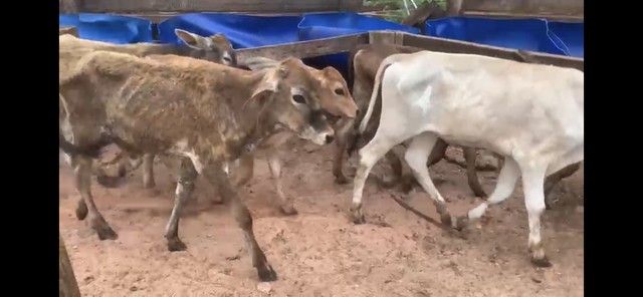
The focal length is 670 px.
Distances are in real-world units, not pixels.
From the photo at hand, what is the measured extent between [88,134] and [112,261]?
0.69 meters

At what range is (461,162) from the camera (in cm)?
522

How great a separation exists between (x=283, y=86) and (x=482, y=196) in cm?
193

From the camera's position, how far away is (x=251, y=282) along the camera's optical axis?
136 inches

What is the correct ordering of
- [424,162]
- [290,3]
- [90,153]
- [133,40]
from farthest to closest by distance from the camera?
[290,3] → [133,40] → [424,162] → [90,153]

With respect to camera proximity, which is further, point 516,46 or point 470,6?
point 470,6

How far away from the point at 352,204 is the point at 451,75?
1074 millimetres

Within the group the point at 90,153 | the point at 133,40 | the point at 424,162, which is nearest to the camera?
the point at 90,153

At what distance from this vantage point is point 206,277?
3.49 metres

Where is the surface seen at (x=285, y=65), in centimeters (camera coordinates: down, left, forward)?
(-42, 18, 338)

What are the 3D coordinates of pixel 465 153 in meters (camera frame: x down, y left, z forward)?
(0.03, -1.01, 4.71)

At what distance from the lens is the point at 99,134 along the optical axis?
3.55 m

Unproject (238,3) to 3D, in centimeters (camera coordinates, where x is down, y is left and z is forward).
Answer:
(-140, 80, 646)

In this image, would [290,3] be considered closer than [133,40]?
No

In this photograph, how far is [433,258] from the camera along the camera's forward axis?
380cm

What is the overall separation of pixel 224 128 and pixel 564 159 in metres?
1.76

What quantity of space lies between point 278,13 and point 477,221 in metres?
3.24

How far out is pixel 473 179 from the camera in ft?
15.3

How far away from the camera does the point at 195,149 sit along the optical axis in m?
3.43

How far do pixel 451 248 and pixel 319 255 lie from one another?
786 millimetres

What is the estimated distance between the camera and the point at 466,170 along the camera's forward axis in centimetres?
501

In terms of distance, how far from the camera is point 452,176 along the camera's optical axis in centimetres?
505
